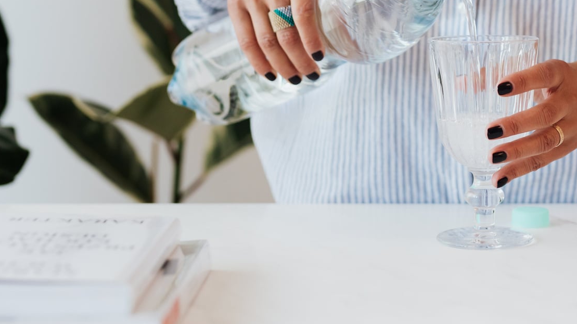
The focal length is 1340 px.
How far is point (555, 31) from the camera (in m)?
1.256
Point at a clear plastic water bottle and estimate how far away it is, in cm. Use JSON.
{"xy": [345, 26], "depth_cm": 116.4}
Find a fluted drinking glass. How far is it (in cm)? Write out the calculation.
Location: (473, 117)
Opposite edges: (477, 36), (479, 248)
Apparent span = √((479 − 477)² + (248 − 36)²) = 212 px
Real span ≈ 16.5 cm
Depth = focal length × real span / apparent span = 1340 × 16.5 / 212 = 104.3 cm
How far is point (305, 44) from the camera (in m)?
1.110
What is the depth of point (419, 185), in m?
1.254
